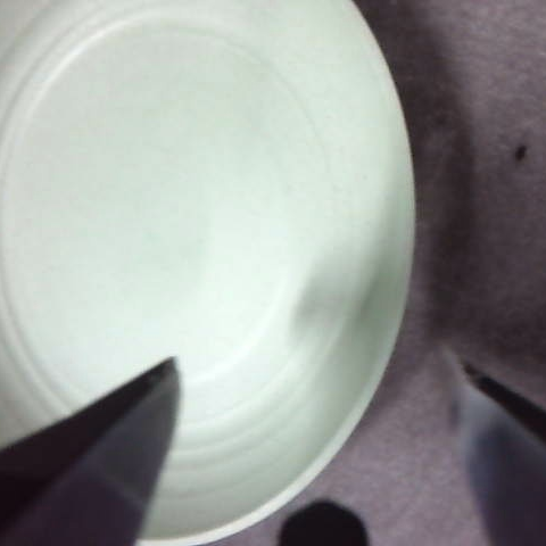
[request] What's the range from the camera to the plate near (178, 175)?
[reply] Close to 17.4 cm.
[request] The plate sideways from the fingers: how far?
[reply] 4.6 cm left, approximately.
